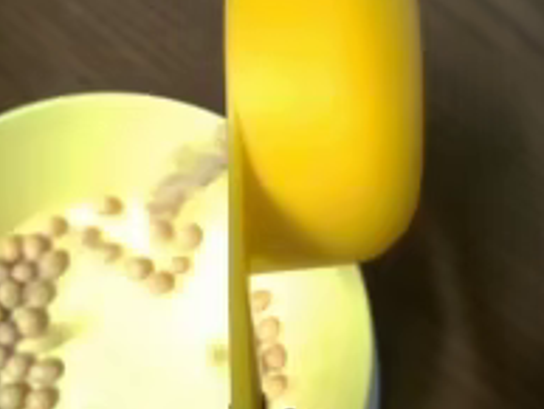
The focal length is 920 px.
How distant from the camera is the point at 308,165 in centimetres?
12.5

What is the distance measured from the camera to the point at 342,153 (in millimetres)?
125

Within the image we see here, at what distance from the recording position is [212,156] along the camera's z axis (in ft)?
0.742

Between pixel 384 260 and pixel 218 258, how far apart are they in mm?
84

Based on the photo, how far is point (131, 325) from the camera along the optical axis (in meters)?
0.245

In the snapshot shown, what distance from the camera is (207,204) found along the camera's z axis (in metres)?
0.236

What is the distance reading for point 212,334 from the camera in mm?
245

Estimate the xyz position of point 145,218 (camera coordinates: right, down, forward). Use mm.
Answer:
(-35, 4, 247)

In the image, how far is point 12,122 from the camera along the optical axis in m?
0.218

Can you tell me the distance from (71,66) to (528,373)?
18.8 centimetres

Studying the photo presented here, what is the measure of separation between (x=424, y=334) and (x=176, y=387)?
0.097 m

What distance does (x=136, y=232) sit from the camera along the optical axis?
250 millimetres

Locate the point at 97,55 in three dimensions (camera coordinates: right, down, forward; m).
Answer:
(-0.063, -0.054, 0.327)

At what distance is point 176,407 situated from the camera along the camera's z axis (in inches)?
9.36

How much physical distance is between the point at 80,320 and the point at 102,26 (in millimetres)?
131

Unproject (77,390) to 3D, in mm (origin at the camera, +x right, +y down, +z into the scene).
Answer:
(-51, 48, 235)
